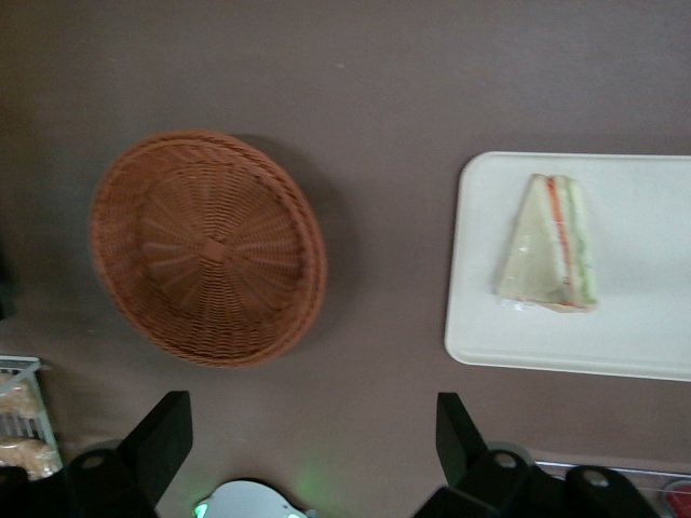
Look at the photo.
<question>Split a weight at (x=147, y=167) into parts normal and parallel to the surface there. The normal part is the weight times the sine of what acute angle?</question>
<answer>36°</answer>
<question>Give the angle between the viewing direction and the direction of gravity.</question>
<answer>21°</answer>
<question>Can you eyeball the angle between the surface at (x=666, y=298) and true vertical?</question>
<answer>90°</answer>
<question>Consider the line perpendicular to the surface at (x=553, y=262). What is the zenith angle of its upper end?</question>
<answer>77°</answer>
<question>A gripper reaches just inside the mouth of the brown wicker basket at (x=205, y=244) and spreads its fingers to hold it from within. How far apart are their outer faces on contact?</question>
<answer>27.4 cm</answer>
